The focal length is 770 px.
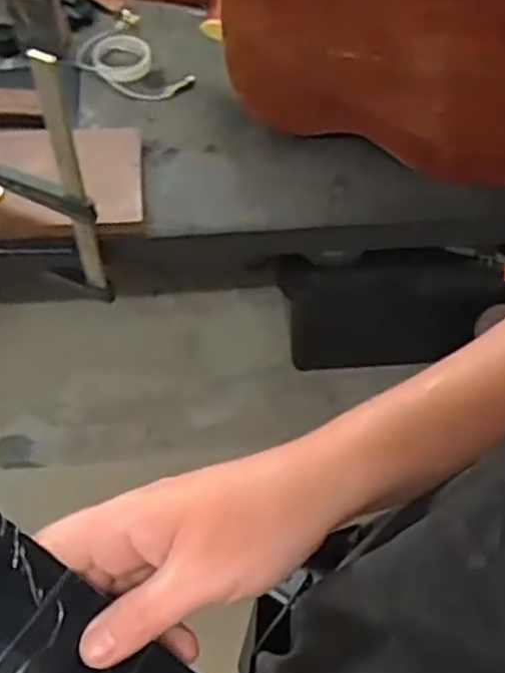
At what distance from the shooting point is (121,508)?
0.360 meters

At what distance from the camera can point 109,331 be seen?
5.847ft

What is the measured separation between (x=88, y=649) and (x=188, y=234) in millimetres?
729

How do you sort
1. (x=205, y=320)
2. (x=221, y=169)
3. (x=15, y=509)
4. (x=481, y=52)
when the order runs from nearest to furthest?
(x=481, y=52) → (x=221, y=169) → (x=15, y=509) → (x=205, y=320)

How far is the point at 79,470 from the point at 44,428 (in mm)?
122

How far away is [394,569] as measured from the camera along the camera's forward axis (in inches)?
12.09

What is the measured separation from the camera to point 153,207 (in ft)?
3.371

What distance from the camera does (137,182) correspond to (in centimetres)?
102.1

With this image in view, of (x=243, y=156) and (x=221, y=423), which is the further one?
(x=221, y=423)

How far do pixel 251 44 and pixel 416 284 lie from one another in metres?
0.652

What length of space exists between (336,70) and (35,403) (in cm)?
104.3

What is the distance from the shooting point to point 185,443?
168.8 cm

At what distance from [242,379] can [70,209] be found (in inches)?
33.78

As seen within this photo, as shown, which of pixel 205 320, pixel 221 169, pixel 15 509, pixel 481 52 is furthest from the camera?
pixel 205 320

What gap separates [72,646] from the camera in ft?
1.182

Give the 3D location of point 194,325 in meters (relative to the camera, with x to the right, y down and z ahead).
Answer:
(-0.133, -0.025, 1.789)

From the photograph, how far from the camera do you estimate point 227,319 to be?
1801mm

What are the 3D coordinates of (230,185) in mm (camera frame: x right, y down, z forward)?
(-29, -206, 1049)

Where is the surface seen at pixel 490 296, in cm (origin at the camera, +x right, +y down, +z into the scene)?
(48.4, -8.1, 154.0)

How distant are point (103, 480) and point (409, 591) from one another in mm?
1430

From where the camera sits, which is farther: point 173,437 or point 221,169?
point 173,437

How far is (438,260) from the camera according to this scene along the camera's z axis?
1436 mm

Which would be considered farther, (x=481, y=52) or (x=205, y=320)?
(x=205, y=320)
